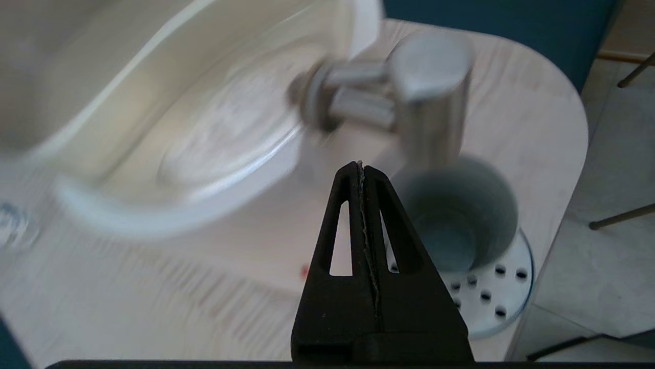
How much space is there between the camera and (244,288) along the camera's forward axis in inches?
15.27

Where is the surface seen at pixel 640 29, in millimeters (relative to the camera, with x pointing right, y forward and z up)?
(921, 979, 468)

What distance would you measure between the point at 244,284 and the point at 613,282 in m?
0.987

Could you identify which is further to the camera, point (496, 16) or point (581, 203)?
point (581, 203)

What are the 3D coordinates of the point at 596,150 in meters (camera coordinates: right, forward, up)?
(0.820, 1.009, 0.117)

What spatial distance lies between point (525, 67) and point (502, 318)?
0.288m

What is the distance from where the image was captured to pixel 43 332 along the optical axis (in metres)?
0.464

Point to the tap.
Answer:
(429, 97)

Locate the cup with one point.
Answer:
(461, 226)

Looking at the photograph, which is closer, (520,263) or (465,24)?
(520,263)

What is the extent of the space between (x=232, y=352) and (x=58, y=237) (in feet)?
1.295

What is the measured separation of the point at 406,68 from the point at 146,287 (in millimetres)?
459

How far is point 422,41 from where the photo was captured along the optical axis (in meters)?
0.100

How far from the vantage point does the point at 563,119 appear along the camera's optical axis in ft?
1.120

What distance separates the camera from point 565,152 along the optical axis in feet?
1.071

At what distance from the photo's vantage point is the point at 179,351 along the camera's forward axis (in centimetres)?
38.2

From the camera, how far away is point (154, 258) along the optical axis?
1.486ft

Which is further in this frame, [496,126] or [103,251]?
[103,251]

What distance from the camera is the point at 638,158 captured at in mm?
962
